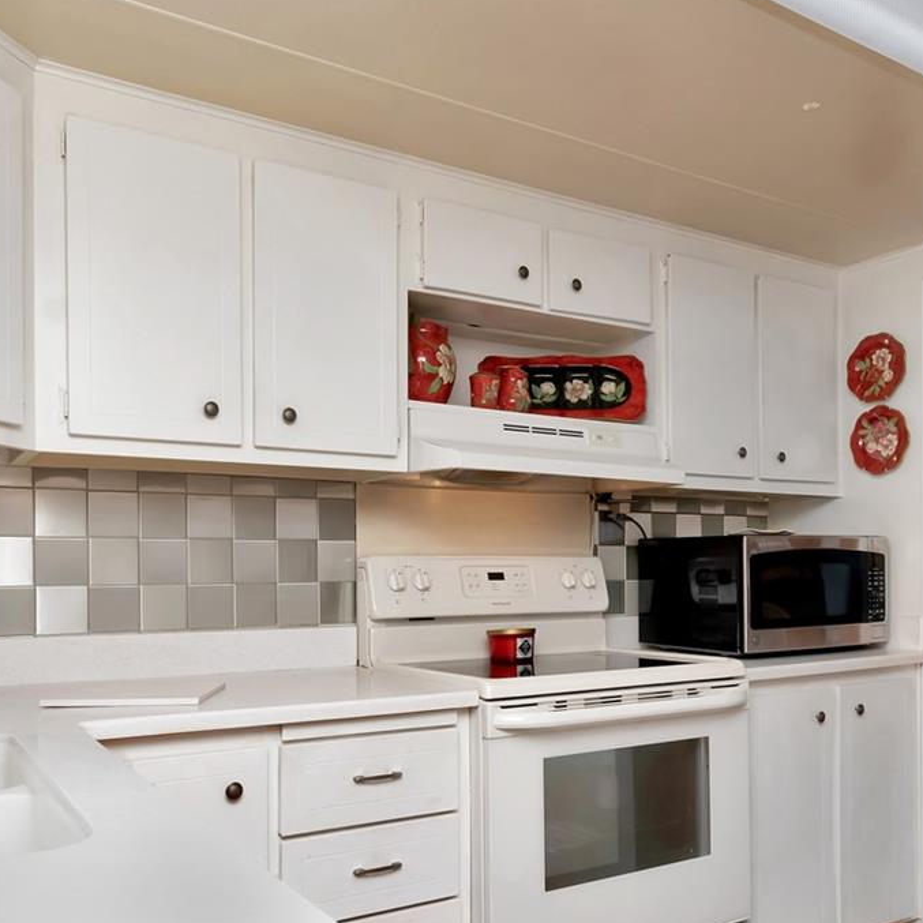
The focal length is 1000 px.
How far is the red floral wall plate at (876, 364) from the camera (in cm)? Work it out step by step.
Opposite edges: (876, 333), (876, 404)
Actual span: about 23.7 cm
Span in pixels = 404 - 333 = 71 px
Depth = focal length * actual span / span in pixels = 1000 * 23.7 / 71 = 333.8 cm
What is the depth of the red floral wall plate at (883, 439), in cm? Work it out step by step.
Opposite edges: (879, 403), (879, 476)
Actual span: about 24.0 cm
Span in pixels = 476 - 403 = 73 px
Depth = focal length * actual span / span in pixels = 1000 * 24.0 / 73 = 328.8 cm
